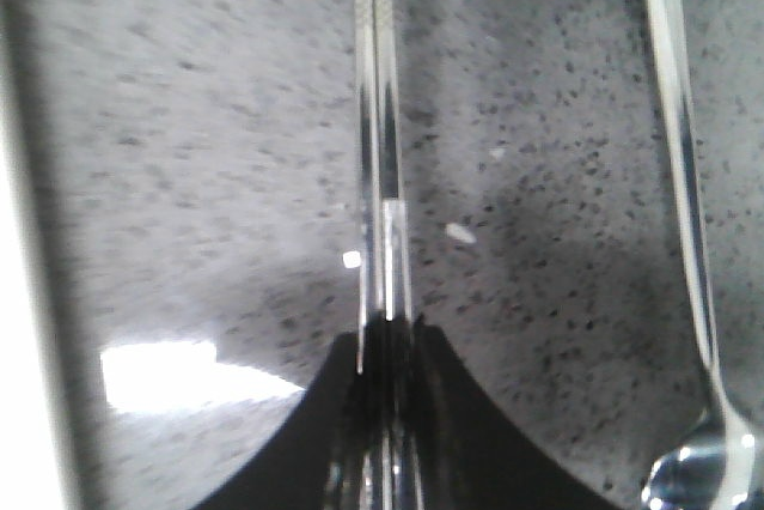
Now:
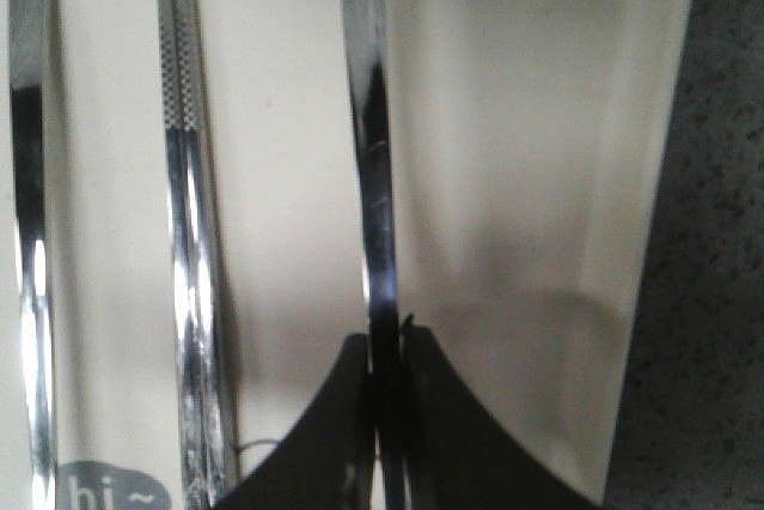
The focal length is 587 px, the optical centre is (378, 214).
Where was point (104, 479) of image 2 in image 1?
out of view
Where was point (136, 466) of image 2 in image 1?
out of view
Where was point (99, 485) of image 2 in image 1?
out of view
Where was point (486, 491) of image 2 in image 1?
on the gripper
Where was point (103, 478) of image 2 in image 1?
out of view
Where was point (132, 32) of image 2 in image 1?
out of view
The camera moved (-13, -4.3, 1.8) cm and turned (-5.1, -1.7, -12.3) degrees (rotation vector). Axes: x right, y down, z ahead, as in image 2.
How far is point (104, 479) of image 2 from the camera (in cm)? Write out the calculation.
Match in image 1: out of view, so can't triangulate
Depth ≈ 14.7 cm
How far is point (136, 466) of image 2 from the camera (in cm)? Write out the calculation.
Match in image 1: out of view, so can't triangulate
Depth ≈ 14.6 cm
